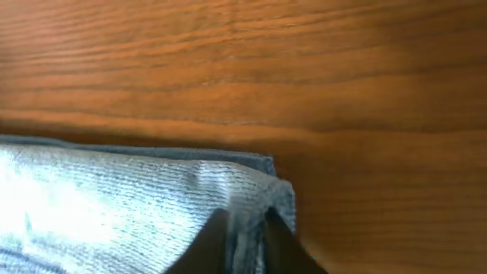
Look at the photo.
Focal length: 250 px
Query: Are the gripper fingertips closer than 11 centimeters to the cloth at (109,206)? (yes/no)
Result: yes
